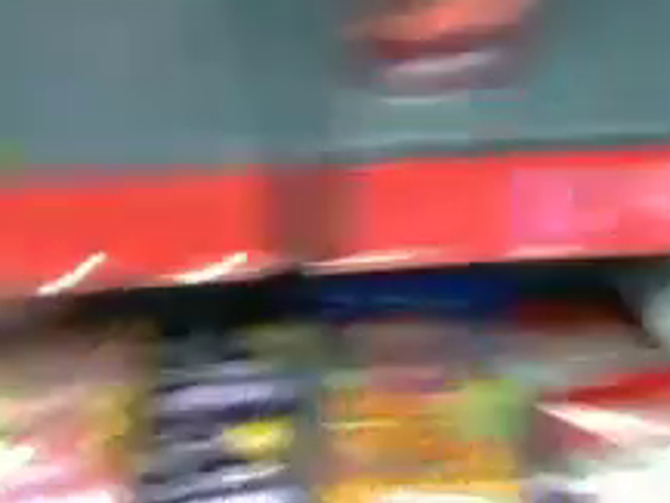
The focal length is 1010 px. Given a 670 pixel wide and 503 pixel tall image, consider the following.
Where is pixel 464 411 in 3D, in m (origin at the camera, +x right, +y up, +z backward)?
(0.094, -0.119, -0.770)

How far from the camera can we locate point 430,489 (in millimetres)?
725

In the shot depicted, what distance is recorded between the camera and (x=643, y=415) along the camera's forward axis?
2.543 ft

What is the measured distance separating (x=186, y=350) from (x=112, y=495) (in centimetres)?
14.4

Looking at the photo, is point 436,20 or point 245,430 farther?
point 245,430

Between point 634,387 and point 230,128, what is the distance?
508 mm

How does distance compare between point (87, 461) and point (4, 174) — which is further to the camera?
point (87, 461)

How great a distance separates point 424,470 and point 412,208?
38.8 centimetres

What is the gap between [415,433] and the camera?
75.2cm

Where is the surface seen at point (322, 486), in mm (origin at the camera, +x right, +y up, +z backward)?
(-10, -165, -723)

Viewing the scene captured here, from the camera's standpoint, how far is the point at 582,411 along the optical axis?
77.7 cm

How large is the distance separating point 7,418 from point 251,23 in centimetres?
40.7

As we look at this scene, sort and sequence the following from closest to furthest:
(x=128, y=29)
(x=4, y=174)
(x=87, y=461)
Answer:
(x=4, y=174) → (x=128, y=29) → (x=87, y=461)

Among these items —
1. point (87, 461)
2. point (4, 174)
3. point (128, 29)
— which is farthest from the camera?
point (87, 461)

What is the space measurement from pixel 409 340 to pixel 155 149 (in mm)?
463

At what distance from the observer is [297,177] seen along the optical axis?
377 mm

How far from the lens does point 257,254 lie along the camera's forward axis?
1.256 ft

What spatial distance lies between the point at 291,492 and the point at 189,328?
16.4cm

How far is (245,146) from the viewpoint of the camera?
378 millimetres

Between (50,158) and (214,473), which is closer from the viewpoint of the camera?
(50,158)

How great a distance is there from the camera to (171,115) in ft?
1.28

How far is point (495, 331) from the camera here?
0.82 metres

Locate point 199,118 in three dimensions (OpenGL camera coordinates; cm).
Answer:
(-5.3, 5.1, -39.0)
